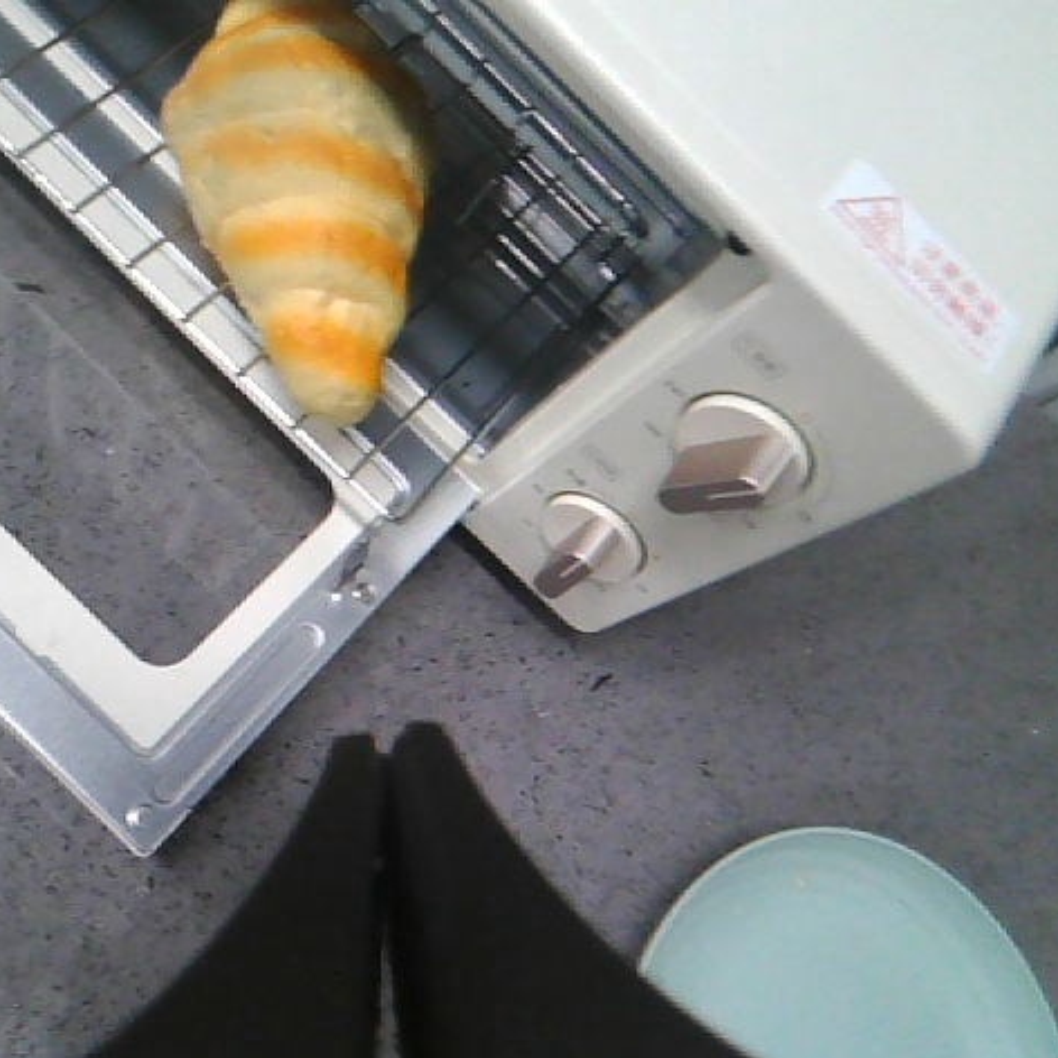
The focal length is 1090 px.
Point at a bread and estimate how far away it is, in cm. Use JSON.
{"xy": [294, 124], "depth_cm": 31.3}
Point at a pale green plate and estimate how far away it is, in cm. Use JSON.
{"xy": [828, 951], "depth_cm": 41.3}
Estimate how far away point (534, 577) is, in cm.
38.7
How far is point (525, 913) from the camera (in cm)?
7.8
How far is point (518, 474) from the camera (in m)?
0.353
